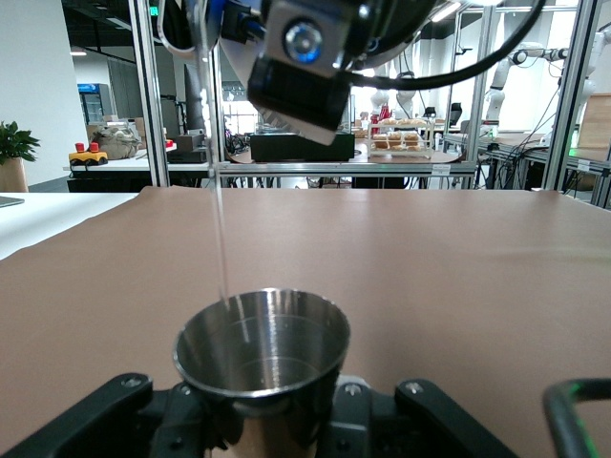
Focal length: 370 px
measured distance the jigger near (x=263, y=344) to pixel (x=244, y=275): 37.4cm.
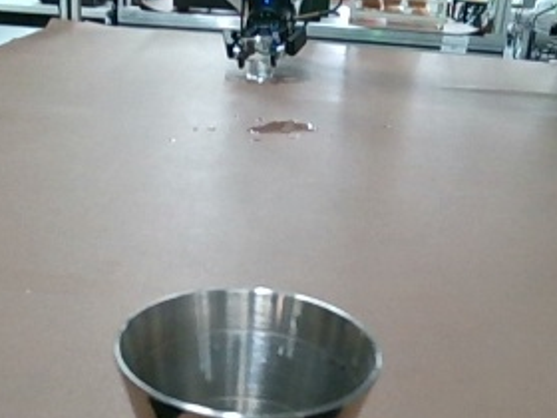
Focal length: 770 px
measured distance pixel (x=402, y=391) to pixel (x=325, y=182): 35.3cm.
